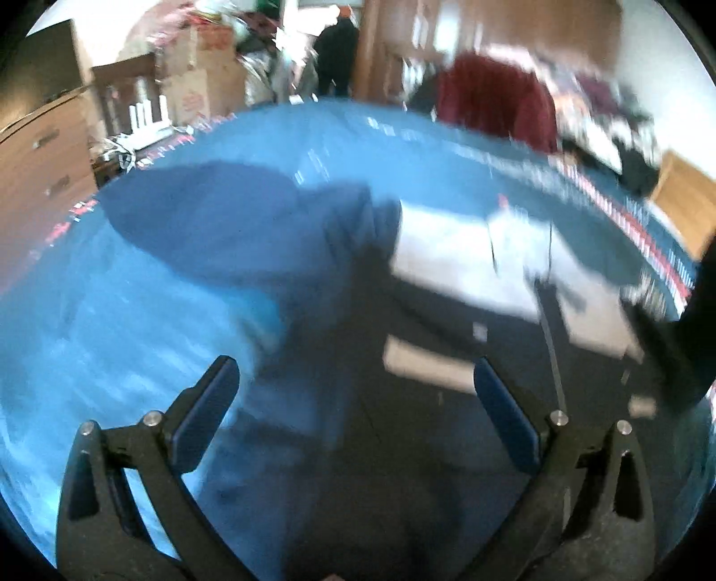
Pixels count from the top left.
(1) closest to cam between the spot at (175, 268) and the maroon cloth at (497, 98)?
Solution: the spot at (175, 268)
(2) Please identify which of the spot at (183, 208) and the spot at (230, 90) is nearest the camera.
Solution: the spot at (183, 208)
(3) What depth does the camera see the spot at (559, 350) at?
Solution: 231 mm
